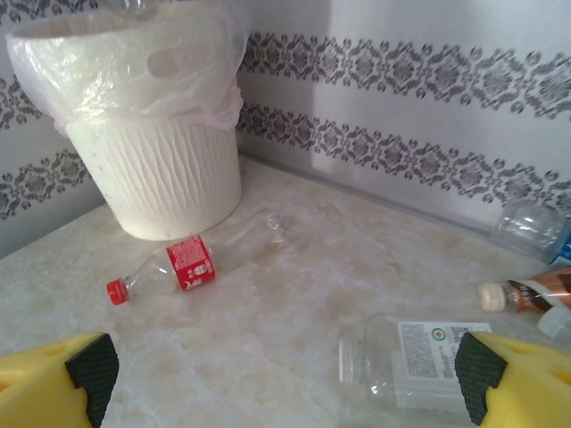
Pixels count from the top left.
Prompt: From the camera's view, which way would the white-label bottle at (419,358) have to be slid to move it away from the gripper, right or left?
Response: right

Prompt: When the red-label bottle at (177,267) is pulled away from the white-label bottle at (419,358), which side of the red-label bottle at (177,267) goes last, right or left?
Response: right

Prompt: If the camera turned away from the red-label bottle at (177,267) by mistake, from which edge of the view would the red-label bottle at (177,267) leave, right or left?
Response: left

